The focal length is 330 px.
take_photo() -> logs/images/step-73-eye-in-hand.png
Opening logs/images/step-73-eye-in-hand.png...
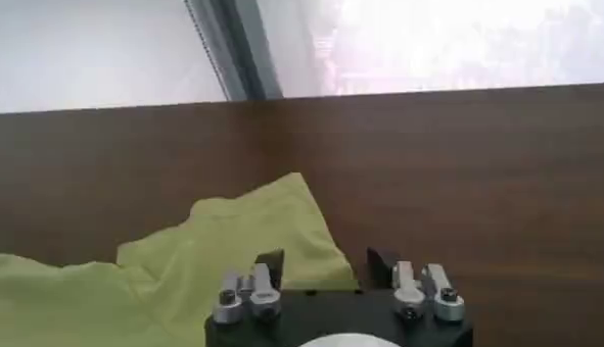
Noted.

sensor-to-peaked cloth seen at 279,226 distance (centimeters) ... 26.3
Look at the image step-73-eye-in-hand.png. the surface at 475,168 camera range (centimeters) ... 26.0
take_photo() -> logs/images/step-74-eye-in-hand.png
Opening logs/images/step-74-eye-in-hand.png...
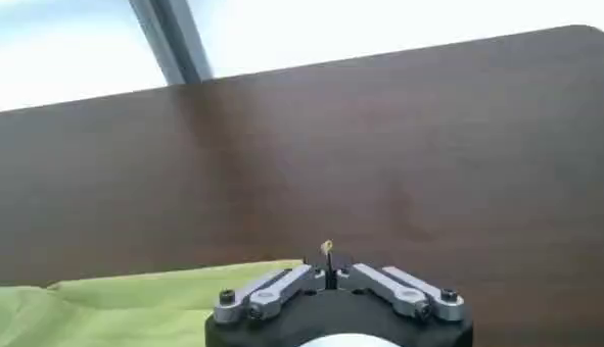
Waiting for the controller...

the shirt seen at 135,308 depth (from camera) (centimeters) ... 22.3
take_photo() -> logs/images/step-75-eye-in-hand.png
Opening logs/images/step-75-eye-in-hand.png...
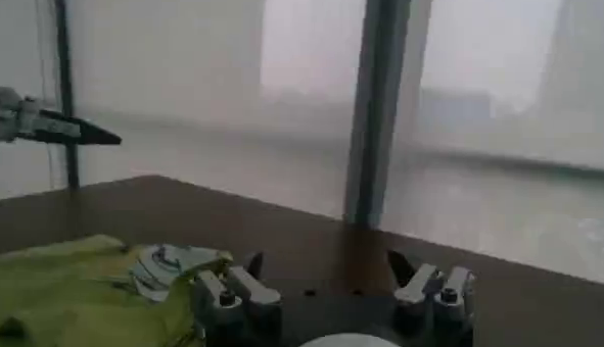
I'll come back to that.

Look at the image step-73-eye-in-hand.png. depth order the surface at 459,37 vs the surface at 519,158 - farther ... surface at 459,37
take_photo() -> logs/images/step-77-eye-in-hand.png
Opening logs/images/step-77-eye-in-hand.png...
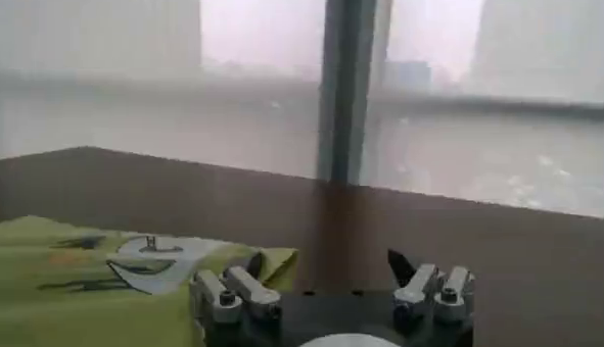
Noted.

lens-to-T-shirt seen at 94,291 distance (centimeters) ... 21.3
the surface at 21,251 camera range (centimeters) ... 24.5
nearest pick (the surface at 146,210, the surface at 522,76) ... surface at 146,210
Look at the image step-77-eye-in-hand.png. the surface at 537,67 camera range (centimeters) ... 49.6
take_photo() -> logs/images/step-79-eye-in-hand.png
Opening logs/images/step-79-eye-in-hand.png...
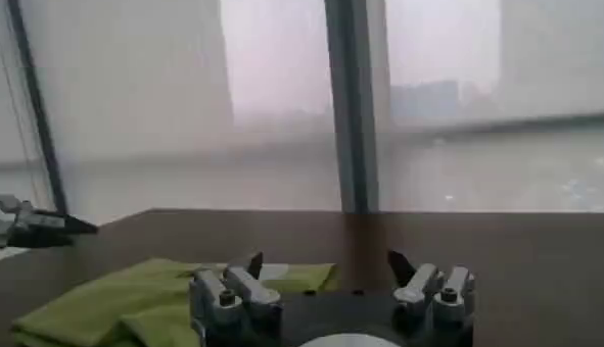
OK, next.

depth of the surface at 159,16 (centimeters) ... 81.2
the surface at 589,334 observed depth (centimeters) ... 26.9
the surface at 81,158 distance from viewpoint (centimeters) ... 100.2
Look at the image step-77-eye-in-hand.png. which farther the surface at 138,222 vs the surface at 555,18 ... surface at 555,18
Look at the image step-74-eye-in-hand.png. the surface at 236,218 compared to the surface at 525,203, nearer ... surface at 525,203
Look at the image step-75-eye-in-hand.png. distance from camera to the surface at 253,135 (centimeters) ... 82.8
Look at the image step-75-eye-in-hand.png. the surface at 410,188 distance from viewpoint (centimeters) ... 68.4
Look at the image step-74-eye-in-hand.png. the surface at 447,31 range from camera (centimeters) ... 65.2
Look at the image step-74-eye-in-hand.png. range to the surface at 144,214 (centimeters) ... 30.7
